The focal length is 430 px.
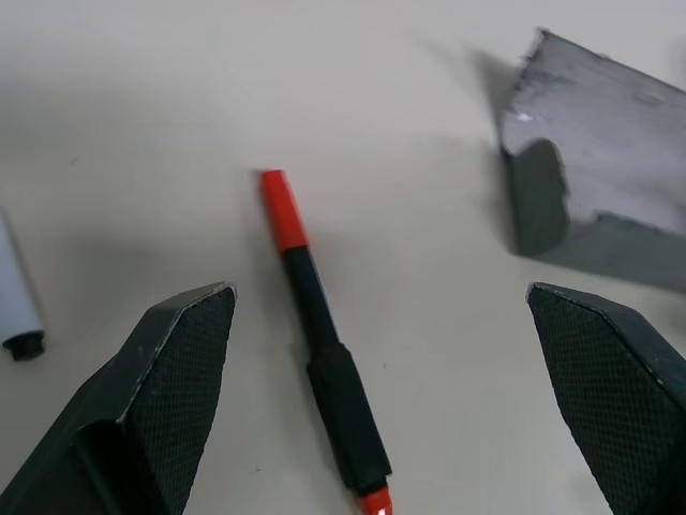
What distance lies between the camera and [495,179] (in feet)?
0.694

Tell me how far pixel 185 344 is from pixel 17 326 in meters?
0.073

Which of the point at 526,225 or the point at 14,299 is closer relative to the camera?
the point at 14,299

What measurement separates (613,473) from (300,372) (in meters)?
0.091

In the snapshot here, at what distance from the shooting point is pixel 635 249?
182 millimetres

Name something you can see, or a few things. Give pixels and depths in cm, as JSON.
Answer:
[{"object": "red pen", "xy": [321, 365], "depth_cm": 13.6}]

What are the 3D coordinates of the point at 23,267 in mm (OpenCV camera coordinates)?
(-92, 3, 120)

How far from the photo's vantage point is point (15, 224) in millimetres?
123

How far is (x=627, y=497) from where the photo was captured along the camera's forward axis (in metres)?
0.067

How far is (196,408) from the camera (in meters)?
0.076

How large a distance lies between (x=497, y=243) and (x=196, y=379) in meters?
0.156

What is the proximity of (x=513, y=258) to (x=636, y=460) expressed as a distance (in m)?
0.138

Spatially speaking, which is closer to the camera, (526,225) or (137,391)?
(137,391)

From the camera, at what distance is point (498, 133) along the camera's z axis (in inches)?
8.93

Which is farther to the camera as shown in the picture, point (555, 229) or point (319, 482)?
point (555, 229)

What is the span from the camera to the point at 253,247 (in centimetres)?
14.9

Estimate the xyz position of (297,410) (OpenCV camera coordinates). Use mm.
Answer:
(-15, 48, 133)

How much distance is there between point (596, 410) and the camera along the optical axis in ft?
0.245
